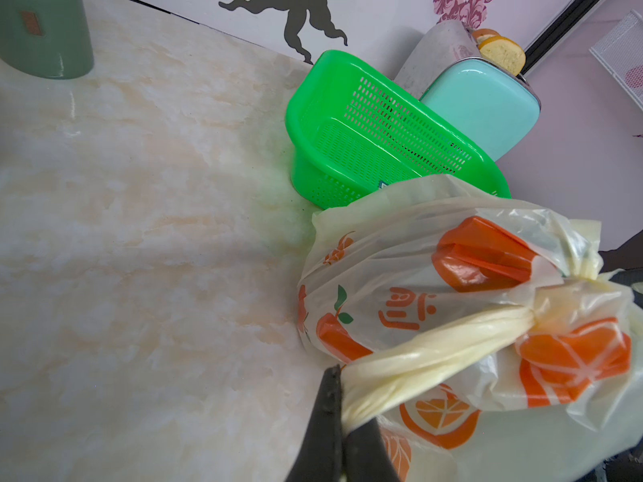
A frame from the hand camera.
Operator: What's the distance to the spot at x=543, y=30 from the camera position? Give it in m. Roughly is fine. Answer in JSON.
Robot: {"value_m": 0.65}
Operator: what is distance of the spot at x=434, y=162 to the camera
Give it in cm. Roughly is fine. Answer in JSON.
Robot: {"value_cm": 51}
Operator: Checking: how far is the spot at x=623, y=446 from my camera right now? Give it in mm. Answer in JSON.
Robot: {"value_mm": 86}
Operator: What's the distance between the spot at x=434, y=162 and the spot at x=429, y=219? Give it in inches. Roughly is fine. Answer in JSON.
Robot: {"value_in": 16}
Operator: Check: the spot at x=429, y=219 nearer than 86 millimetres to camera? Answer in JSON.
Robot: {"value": false}
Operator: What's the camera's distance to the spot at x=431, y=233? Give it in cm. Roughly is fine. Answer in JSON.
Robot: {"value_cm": 14}
